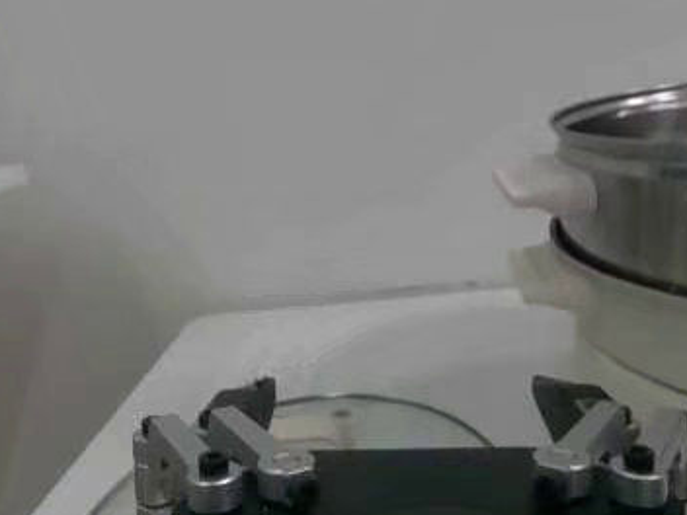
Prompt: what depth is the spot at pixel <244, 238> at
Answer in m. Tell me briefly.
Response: The camera sees the spot at pixel <244, 238> at a depth of 0.748m.

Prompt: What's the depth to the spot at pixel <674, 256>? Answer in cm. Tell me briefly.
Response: The depth of the spot at pixel <674, 256> is 29.4cm.

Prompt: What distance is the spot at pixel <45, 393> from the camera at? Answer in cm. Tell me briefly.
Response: From the viewpoint of this photo, the spot at pixel <45, 393> is 84.8cm away.

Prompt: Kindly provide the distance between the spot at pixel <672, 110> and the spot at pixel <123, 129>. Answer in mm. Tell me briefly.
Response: The distance from the spot at pixel <672, 110> to the spot at pixel <123, 129> is 556mm.

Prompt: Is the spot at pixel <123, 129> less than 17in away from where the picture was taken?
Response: nope

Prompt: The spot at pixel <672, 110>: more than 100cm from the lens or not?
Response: nope

